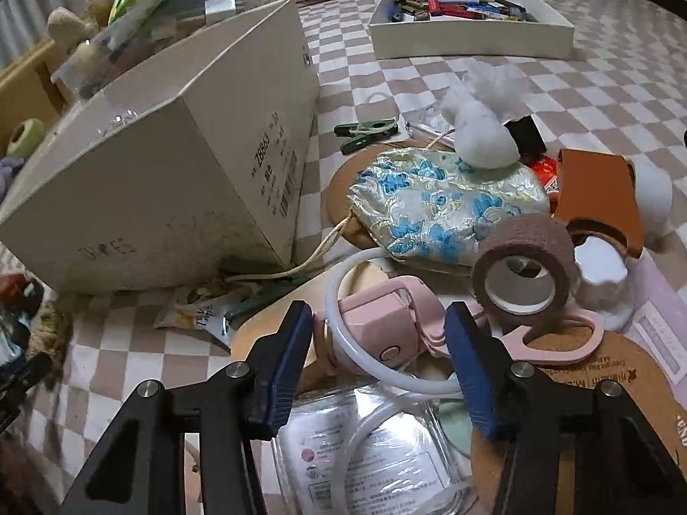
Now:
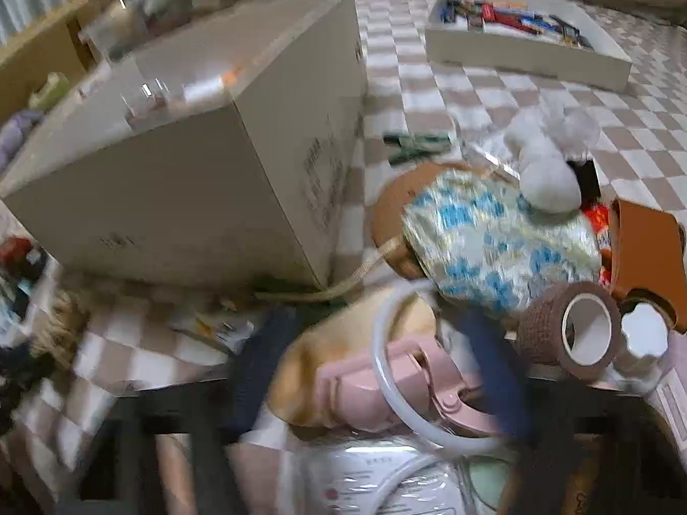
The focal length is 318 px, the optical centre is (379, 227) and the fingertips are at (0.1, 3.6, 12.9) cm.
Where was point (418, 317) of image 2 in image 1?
[373, 279]
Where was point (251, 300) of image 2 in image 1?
[224, 285]
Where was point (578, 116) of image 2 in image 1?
[516, 81]
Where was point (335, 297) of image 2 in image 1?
[298, 273]
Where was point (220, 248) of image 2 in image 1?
[189, 239]
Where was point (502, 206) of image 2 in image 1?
[442, 171]
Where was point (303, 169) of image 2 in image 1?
[254, 158]
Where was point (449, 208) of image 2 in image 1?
[389, 178]
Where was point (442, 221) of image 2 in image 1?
[382, 190]
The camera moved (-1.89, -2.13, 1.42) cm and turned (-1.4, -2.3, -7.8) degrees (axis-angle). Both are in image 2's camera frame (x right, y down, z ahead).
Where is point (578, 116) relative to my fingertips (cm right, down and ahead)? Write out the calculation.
Same point in image 1: (516, 81)
Lens distortion: too large to triangulate
Depth by eye ≈ 16.7 cm
Right of the camera ≈ 12.9 cm
Down from the camera ≈ -7.2 cm
Offset = (right, down, depth) - fingertips = (12.9, -7.2, 16.7) - (0.1, 3.6, 12.9) = (12.8, -10.8, 3.8) cm
Would the fingertips close on that exact spot? no
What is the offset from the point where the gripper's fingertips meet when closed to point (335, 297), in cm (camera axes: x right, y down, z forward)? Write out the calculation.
Same point in image 1: (298, 273)
Lens distortion: small
With the camera's turn undone = (298, 273) rotated by (1.4, 2.3, 7.8) degrees = (307, 254)
Shift in y = 254 - 297 = -43 px
Pixels from centre = 254 - 227 = 27 px
Depth = (focal length · move down - pixels from centre · move ahead) / shift = (318 · (-2.13) - 27 · 1.42) / (-43) = (-677.34 - 38.34) / (-43) = -715.68 / (-43) = 16.6 cm
Right of the camera = (x - centre x) · depth / focal length = (335 - 379) · 16.6 / 318 = -2.3 cm
Down from the camera = (y - centre y) · depth / focal length = (297 - 227) · 16.6 / 318 = 3.7 cm
Offset = (right, down, depth) - fingertips = (-2.3, 3.7, 16.6) - (0.1, 3.6, 12.9) = (-2.4, 0.1, 3.7) cm
Would the fingertips close on that exact spot? no
